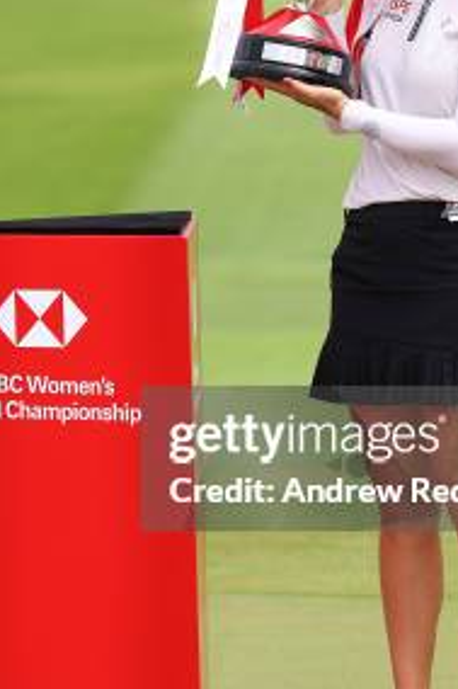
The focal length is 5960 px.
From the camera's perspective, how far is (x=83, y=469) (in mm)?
9226

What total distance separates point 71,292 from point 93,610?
1.89 ft

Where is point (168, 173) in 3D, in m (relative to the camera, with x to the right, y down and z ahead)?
(-0.36, -1.01, 35.18)

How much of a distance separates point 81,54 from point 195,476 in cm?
3872

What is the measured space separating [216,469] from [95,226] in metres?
0.46

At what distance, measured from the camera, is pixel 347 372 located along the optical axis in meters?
9.99

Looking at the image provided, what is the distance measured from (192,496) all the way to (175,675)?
0.32 meters

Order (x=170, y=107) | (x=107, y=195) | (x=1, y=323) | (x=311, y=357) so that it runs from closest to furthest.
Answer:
(x=1, y=323) < (x=311, y=357) < (x=107, y=195) < (x=170, y=107)

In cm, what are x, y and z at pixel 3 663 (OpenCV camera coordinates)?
(-36, 51, 949)

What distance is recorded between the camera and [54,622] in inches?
370

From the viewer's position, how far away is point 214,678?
11.7 meters

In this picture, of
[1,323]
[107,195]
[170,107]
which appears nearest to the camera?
[1,323]

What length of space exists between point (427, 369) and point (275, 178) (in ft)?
81.8

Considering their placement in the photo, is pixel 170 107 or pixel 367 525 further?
pixel 170 107

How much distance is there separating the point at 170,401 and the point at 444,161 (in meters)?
0.80

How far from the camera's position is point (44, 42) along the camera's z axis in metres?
49.2

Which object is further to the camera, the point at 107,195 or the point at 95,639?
the point at 107,195

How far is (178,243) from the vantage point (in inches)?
354

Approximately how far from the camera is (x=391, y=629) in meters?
10.3

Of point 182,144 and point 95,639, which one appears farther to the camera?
point 182,144

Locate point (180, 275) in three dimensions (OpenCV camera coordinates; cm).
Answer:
(-7, -10, 898)

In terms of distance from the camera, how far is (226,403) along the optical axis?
9.38 meters

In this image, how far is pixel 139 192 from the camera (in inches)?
1348
